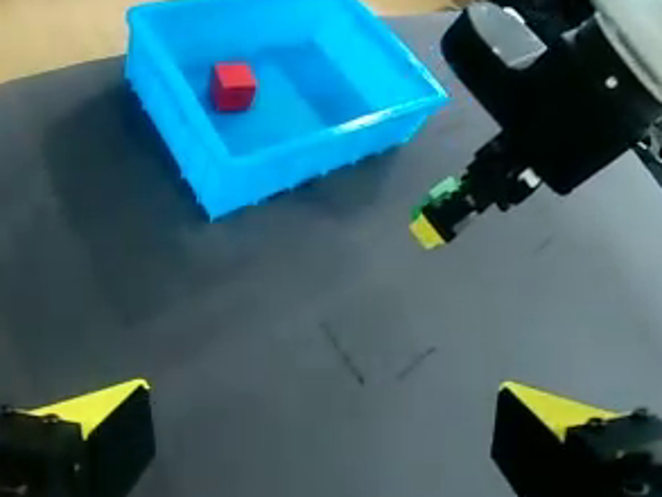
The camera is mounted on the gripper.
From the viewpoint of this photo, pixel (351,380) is 0.312 m away.
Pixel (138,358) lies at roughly 0.263 m from the camera.
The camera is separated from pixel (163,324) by 0.280 m.
